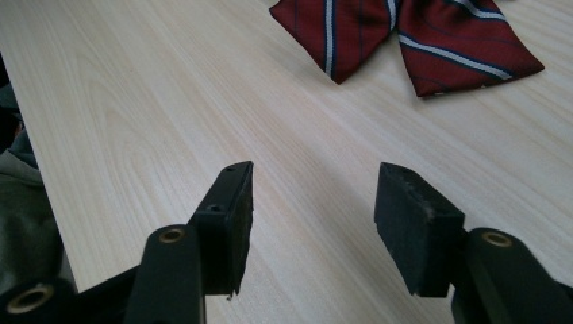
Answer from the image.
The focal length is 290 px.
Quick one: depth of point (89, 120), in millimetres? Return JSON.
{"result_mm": 231}
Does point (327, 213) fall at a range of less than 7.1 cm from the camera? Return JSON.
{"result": false}
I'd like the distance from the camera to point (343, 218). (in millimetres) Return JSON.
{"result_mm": 154}
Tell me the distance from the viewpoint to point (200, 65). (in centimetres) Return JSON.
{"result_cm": 21.9}
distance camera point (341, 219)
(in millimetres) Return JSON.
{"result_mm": 154}
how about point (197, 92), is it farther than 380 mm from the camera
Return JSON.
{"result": false}
